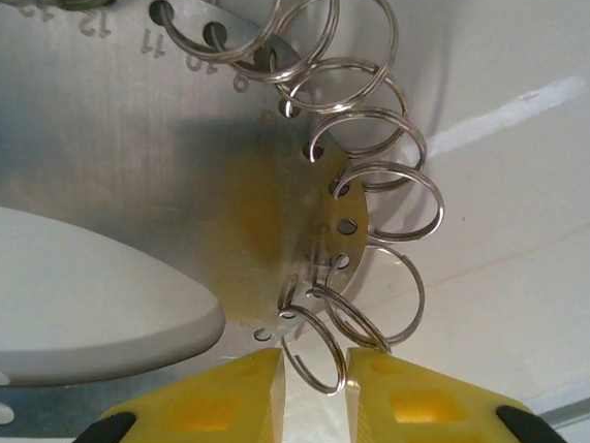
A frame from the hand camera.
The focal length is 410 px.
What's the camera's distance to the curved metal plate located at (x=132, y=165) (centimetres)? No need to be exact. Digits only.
9
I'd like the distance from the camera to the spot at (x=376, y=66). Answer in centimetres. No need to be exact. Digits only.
7
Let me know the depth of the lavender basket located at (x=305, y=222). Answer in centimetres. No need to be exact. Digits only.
lavender basket not found
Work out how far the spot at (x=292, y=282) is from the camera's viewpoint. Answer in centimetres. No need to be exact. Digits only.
10
